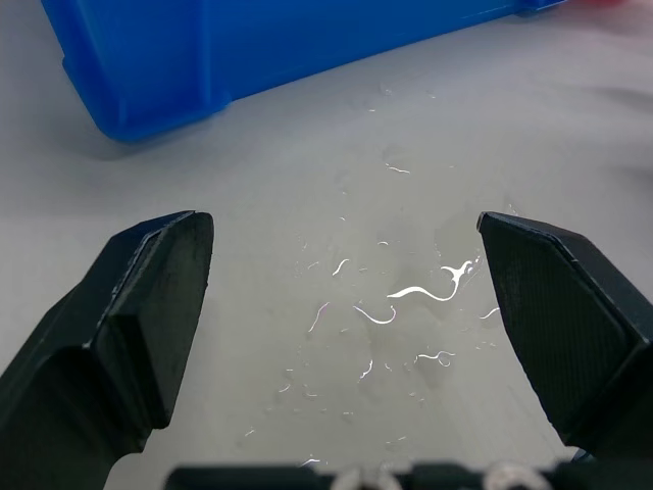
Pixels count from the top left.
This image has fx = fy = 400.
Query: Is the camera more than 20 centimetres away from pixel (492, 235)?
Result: nope
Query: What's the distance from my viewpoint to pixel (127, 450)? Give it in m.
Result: about 0.065 metres
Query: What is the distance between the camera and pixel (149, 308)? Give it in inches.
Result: about 2.4 inches
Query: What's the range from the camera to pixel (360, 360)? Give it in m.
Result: about 0.127 metres
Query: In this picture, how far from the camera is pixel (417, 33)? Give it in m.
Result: about 0.220 metres
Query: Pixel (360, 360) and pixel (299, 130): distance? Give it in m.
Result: about 0.104 metres
